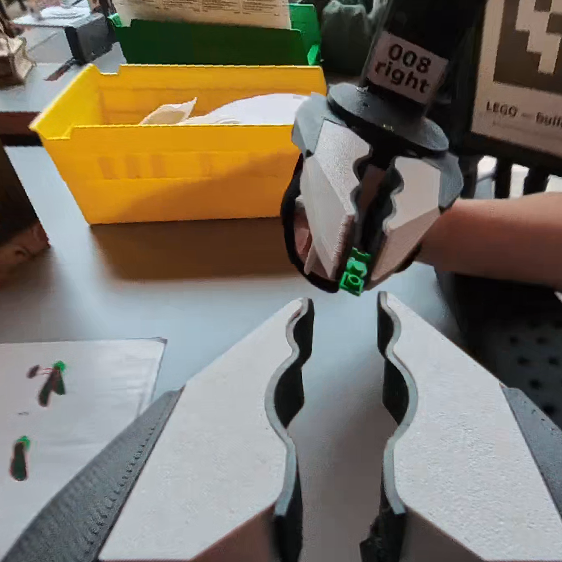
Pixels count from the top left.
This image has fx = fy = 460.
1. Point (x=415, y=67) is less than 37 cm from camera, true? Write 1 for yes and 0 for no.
1
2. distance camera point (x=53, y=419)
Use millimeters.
Estimated at 321 mm.
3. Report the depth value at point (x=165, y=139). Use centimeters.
Estimated at 46.8 cm.
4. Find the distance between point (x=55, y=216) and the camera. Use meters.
It's about 0.552 m away.
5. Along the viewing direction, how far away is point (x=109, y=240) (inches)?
19.9 in or so.
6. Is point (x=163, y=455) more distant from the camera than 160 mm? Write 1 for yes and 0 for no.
0
